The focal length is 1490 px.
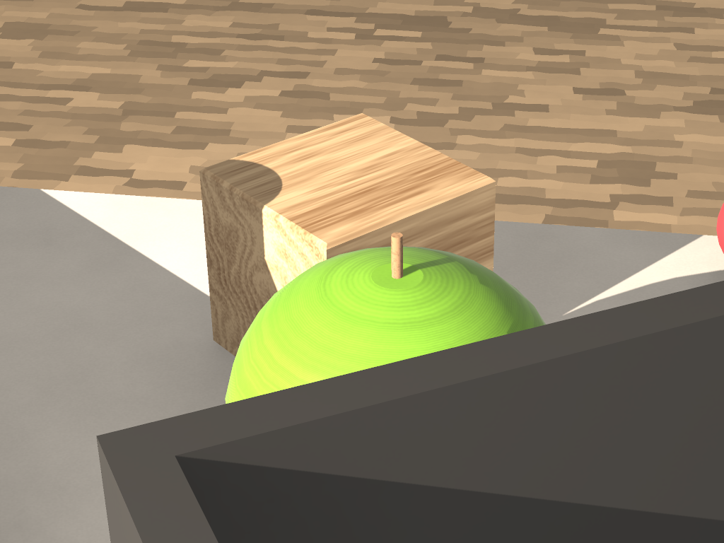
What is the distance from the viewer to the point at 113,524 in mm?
203

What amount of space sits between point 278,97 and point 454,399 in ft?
7.223

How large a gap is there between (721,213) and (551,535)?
0.249 meters

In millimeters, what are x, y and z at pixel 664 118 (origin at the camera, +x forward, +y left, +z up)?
(2293, -465, 235)

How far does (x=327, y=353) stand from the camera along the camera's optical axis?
313 mm

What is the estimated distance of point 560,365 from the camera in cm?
21.5

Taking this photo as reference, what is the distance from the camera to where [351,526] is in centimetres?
21.4

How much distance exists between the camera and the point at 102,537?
36.5 cm

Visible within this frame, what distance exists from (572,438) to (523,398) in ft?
0.043

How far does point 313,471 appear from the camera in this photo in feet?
0.678

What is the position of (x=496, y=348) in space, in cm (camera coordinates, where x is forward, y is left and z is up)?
(21.7, -2.0, -1.1)

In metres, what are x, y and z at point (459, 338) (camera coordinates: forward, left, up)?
(0.314, -0.020, -0.014)

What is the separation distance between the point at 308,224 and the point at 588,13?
7.831 ft

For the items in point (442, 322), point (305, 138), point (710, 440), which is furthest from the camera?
point (305, 138)

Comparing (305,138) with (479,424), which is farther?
(305,138)

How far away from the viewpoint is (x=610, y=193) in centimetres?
208.3

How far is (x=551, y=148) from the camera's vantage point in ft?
7.245

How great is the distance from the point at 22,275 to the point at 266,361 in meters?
0.177

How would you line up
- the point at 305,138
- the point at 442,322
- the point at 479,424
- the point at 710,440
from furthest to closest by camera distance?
the point at 305,138, the point at 442,322, the point at 710,440, the point at 479,424

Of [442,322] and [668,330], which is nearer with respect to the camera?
[668,330]

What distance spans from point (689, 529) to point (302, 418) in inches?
3.03

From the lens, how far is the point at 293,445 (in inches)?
7.99
